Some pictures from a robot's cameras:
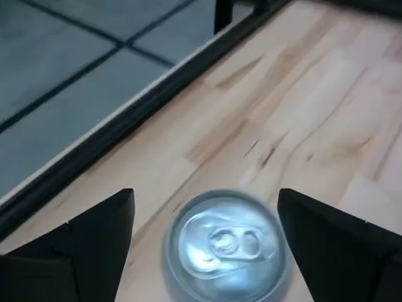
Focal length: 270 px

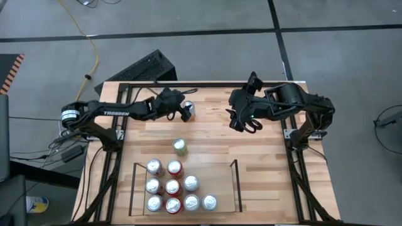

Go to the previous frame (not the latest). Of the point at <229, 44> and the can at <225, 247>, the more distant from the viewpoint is the point at <229, 44>.
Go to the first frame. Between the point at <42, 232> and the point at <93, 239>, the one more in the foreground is the point at <93, 239>.
